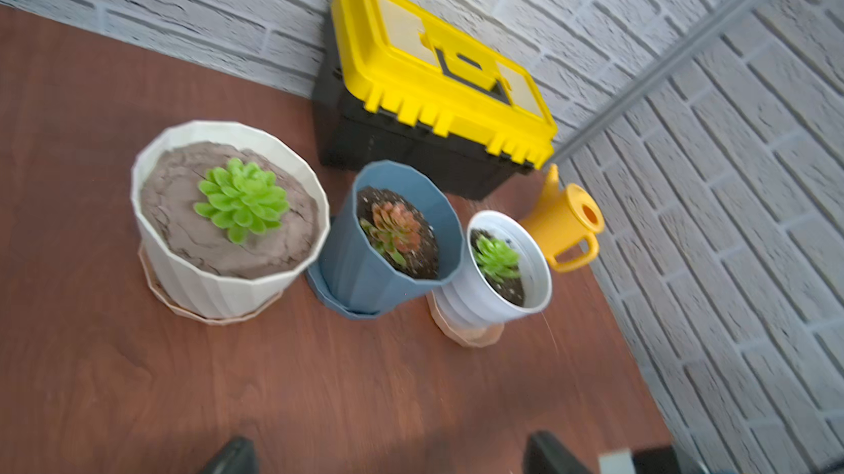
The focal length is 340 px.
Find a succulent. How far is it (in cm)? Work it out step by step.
Pixel: (246, 205)
Opposite edges: (219, 227), (267, 170)
Apparent size = √((267 − 219)² + (227 − 170)²) = 75 px
Actual size ≈ 5.5 cm
Distance = focal length × actual size / apparent size = 340 × 5.5 / 75 = 24.9 cm
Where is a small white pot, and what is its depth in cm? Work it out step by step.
Pixel: (216, 295)
Opposite edges: (150, 262), (299, 156)
Apparent size = √((299 − 150)² + (262 − 156)²) = 183 px
Actual size ≈ 14.2 cm
Distance = focal length × actual size / apparent size = 340 × 14.2 / 183 = 26.4 cm
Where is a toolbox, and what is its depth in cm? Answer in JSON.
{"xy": [422, 99], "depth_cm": 42.6}
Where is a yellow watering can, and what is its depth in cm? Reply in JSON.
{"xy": [564, 220], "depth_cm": 60.2}
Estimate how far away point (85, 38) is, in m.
0.40
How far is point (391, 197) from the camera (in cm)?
40.4
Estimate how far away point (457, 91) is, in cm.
43.5
